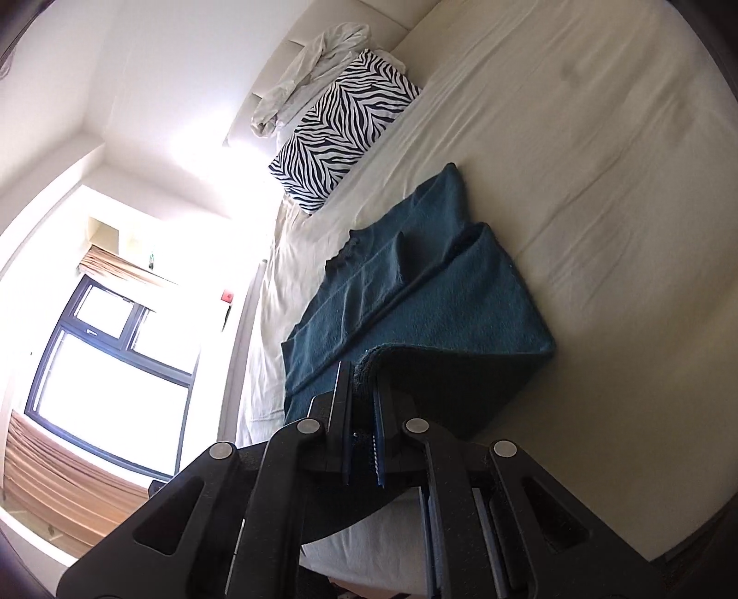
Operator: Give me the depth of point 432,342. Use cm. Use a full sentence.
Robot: Along the camera's viewing axis, point 432,342 is 30.1 centimetres out.
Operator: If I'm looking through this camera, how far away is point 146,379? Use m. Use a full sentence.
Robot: Seen from the camera, point 146,379 lies at a depth of 2.162 metres.
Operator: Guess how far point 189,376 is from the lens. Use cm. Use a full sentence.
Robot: The estimated depth of point 189,376 from the camera is 250.4 centimetres.
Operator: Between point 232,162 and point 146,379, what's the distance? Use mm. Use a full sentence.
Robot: The segment joining point 232,162 and point 146,379 has a length of 2289 millimetres.
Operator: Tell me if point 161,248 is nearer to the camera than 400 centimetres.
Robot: Yes
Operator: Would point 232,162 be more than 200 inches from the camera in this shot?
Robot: No
